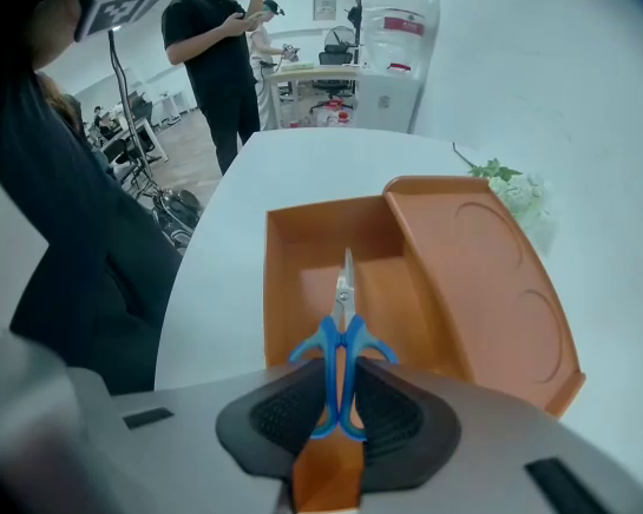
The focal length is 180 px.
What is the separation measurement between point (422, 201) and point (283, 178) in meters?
0.20

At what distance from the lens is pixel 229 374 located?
0.13 meters

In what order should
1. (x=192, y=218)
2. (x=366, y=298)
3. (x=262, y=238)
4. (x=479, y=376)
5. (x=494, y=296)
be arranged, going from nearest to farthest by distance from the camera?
(x=479, y=376) < (x=494, y=296) < (x=366, y=298) < (x=262, y=238) < (x=192, y=218)

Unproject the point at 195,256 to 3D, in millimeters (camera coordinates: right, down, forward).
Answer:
(-156, -3, 199)

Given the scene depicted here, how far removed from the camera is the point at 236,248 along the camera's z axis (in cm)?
20.0

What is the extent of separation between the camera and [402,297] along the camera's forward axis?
0.15m

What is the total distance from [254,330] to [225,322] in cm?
3.2

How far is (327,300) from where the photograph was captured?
15.8 centimetres

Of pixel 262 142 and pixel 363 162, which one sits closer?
pixel 363 162

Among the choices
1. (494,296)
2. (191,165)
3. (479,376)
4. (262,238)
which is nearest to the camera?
(479,376)

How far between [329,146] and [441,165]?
0.21 meters

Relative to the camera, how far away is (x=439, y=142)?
32.2 cm

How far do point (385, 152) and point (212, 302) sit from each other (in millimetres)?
347

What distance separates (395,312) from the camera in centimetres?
14.7

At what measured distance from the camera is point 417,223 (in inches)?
4.91

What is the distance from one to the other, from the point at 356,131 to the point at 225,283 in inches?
14.77

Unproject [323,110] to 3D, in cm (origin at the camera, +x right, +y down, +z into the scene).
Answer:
(-0.3, -107.9, 112.3)

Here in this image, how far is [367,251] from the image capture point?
178 mm

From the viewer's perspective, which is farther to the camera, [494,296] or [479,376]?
[494,296]

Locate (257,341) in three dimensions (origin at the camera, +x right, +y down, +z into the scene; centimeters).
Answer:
(-5.9, 7.6, 14.9)

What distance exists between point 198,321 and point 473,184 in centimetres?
31.0

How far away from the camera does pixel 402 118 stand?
0.65 metres

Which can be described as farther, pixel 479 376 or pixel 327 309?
pixel 327 309
